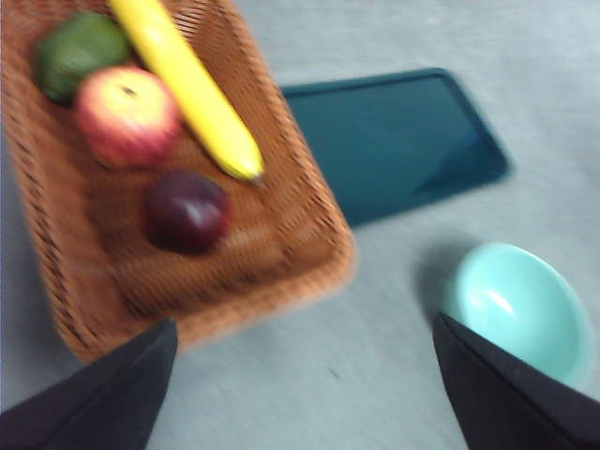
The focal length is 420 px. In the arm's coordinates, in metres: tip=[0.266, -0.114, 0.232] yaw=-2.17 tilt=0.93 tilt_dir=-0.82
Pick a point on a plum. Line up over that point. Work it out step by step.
Plum: pixel (187, 210)
Where the gripper would land: (227, 419)
Error right in the image ≈ -0.047 m
Error up in the image ≈ 0.116 m
Image right, in the arm's axes = (cos(yaw), sin(yaw)) = (cos(-2.17), sin(-2.17)) = (-0.564, -0.826)
Image up, in the arm's axes = (-sin(yaw), cos(yaw)) = (0.826, -0.564)
Move = error right × image right + error up × image up = -0.047 × (-0.564, -0.826) + 0.116 × (0.826, -0.564) = (0.122, -0.027) m
New position = tip + move = (0.266, -0.114) + (0.122, -0.027) = (0.388, -0.141) m
Distance to move = √(0.122² + (-0.027)²) = 0.125 m
Lined up to begin with (within 0.02 m)? 0.125 ≥ 0.02, so no
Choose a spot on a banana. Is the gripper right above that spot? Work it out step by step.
Banana: pixel (187, 86)
Where the gripper would land: (227, 419)
Error right in the image ≈ -0.062 m
Error up in the image ≈ 0.234 m
Image right, in the arm's axes = (cos(yaw), sin(yaw)) = (cos(-2.17), sin(-2.17)) = (-0.564, -0.826)
Image up, in the arm's axes = (-sin(yaw), cos(yaw)) = (0.826, -0.564)
Move = error right × image right + error up × image up = -0.062 × (-0.564, -0.826) + 0.234 × (0.826, -0.564) = (0.228, -0.081) m
New position = tip + move = (0.266, -0.114) + (0.228, -0.081) = (0.494, -0.195) m
Distance to move = √(0.228² + (-0.081)²) = 0.242 m
Lined up (within 0.02 m)? 0.242 ≥ 0.02, so no
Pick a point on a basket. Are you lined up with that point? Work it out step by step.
Basket: pixel (309, 272)
Where the gripper would land: (227, 419)
Error right in the image ≈ 0.042 m
Error up in the image ≈ 0.089 m
Image right, in the arm's axes = (cos(yaw), sin(yaw)) = (cos(-2.17), sin(-2.17)) = (-0.564, -0.826)
Image up, in the arm's axes = (-sin(yaw), cos(yaw)) = (0.826, -0.564)
Move = error right × image right + error up × image up = 0.042 × (-0.564, -0.826) + 0.089 × (0.826, -0.564) = (0.050, -0.085) m
New position = tip + move = (0.266, -0.114) + (0.050, -0.085) = (0.316, -0.199) m
Distance to move = √(0.050² + (-0.085)²) = 0.099 m
Lined up (within 0.02 m)? 0.099 ≥ 0.02, so no
